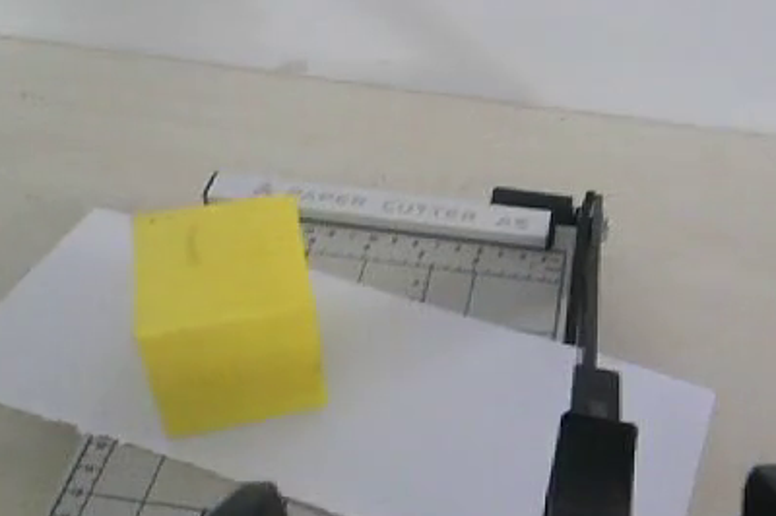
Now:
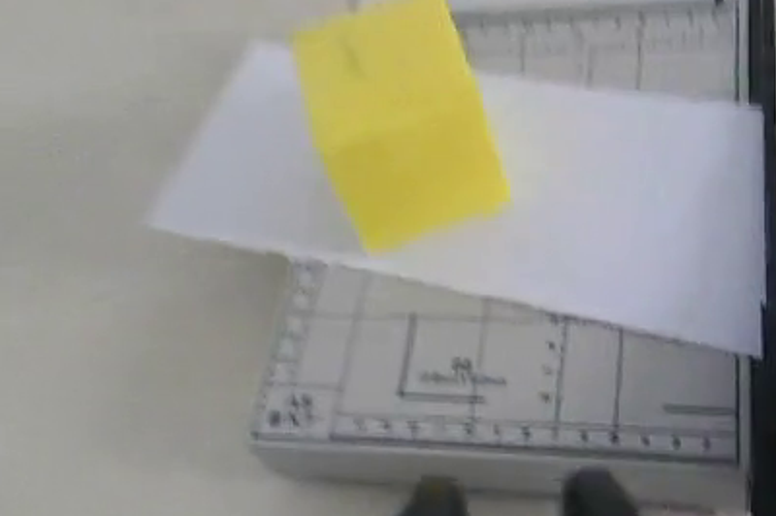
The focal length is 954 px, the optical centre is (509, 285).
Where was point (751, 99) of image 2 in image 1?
[569, 341]
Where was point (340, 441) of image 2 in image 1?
out of view
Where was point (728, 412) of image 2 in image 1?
out of view
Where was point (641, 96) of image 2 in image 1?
[467, 320]
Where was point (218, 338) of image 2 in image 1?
out of view
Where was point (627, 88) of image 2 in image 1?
[456, 311]
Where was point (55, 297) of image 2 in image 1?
out of view
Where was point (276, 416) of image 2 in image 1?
out of view
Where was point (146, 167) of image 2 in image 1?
out of view
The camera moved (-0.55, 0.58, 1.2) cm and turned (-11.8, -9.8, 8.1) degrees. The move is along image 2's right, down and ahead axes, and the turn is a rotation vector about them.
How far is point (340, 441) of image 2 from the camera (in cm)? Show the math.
Match in image 1: out of view, so can't triangulate
Depth ≈ 33.8 cm
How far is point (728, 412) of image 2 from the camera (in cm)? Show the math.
Match in image 1: out of view, so can't triangulate
Depth ≈ 31.3 cm
